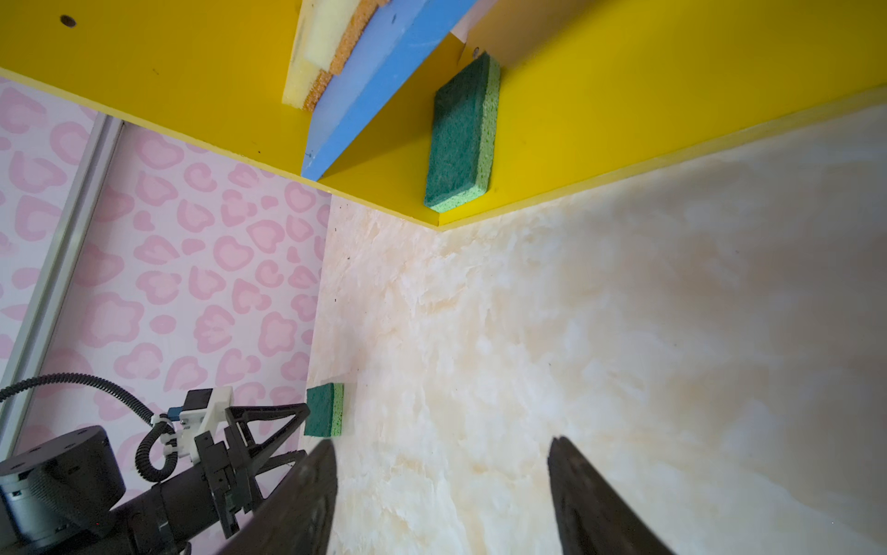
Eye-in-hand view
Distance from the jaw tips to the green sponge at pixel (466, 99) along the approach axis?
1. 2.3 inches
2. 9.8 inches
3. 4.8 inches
2
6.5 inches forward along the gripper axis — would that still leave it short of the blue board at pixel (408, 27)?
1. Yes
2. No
2
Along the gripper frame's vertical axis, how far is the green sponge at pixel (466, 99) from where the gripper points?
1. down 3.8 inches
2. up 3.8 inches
2
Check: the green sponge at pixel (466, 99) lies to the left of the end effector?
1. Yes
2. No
2
